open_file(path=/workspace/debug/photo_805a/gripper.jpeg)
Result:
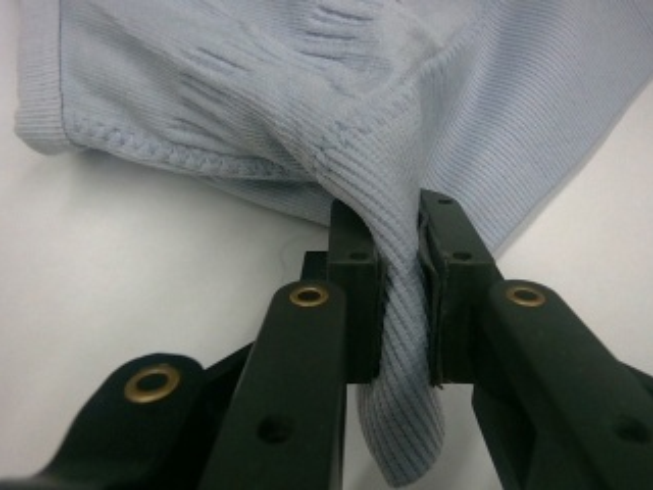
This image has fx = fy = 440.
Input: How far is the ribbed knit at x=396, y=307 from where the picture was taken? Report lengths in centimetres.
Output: 8.9
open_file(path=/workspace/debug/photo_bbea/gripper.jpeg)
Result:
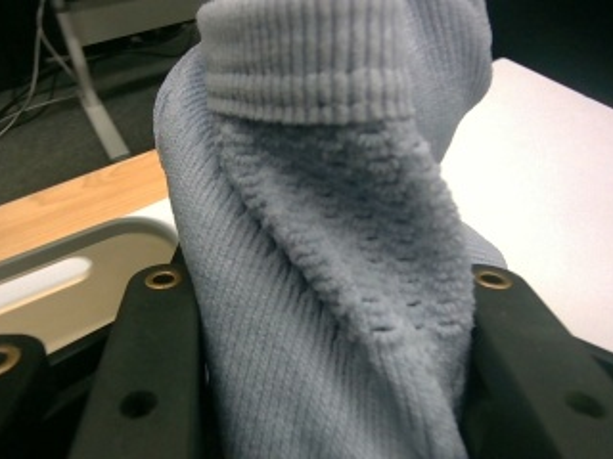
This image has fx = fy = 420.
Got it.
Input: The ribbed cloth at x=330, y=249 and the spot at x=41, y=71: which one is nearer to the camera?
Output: ribbed cloth at x=330, y=249
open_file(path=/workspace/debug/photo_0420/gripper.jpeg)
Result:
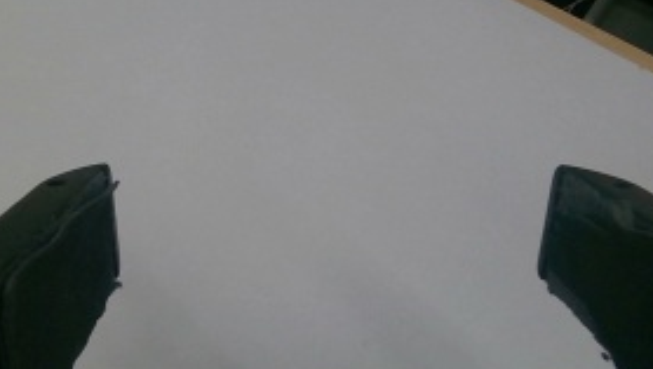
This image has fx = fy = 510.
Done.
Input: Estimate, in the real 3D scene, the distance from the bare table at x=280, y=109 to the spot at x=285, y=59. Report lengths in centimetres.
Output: 4.4
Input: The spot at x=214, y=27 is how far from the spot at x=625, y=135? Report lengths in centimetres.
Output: 24.4
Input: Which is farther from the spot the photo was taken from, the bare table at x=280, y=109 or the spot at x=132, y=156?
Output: bare table at x=280, y=109
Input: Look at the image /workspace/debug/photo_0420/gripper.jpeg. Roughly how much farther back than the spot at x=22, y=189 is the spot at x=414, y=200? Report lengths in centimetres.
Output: 5.3
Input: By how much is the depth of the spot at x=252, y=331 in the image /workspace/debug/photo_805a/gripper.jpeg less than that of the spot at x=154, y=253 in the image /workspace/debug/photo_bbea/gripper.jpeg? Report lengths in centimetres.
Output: 16.1
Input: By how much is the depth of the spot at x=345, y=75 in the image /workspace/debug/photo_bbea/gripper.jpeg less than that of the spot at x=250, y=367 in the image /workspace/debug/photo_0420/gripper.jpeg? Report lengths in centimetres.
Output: 8.9
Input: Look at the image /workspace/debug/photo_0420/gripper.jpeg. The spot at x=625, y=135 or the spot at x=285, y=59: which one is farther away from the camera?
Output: spot at x=625, y=135
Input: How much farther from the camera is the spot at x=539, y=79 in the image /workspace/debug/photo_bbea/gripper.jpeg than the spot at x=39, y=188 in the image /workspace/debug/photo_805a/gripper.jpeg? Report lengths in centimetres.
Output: 47.3
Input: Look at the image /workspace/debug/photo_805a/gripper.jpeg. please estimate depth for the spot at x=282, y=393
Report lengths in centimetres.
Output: 5.6
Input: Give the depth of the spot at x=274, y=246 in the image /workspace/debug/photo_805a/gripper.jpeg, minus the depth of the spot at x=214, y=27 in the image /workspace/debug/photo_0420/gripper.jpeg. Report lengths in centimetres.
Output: -15.2
